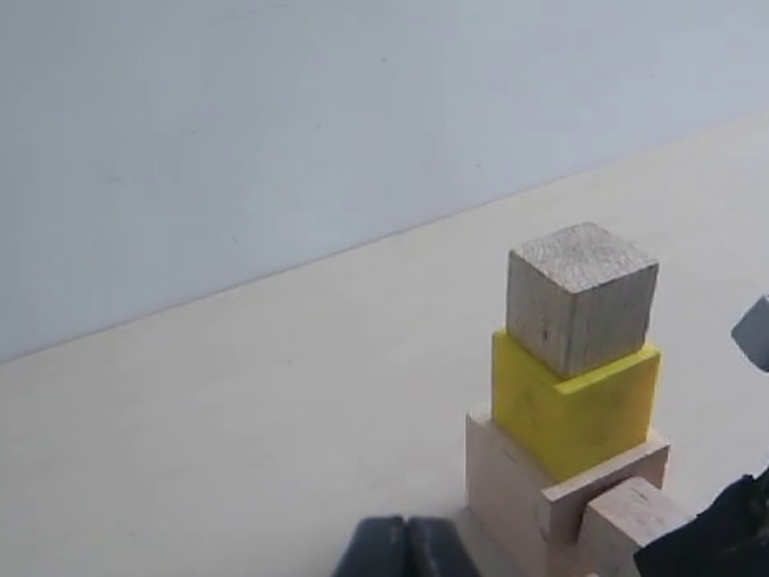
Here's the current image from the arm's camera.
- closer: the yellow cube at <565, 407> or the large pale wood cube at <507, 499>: the yellow cube
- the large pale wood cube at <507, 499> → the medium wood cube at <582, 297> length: 13 cm
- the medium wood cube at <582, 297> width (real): 7 cm
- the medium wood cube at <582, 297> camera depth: 33 cm
